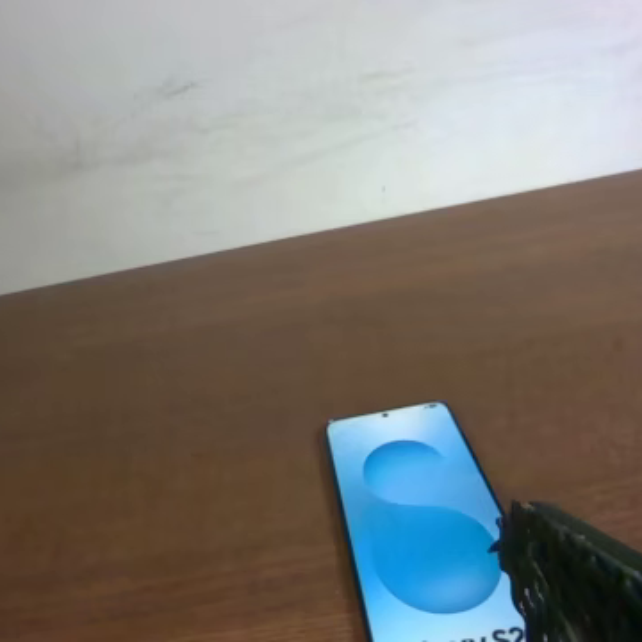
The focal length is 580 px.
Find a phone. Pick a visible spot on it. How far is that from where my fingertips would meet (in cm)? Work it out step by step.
Where the fingertips would meet: pixel (242, 527), depth ≈ 9.5 cm
Phone: pixel (416, 496), depth ≈ 29.5 cm
Ahead = object depth − fingertip depth = 29.5 − 9.5 = 20.0 cm
Right of the fingertips ≈ 8.7 cm
Down from the fingertips ≈ 5.5 cm
Distance = √(ahead² + right² + down²) = √(20.0² + 8.7² + 5.5²) = 22.5 cm
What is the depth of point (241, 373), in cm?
43.3
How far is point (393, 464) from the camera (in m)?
0.316
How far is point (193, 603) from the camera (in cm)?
27.7
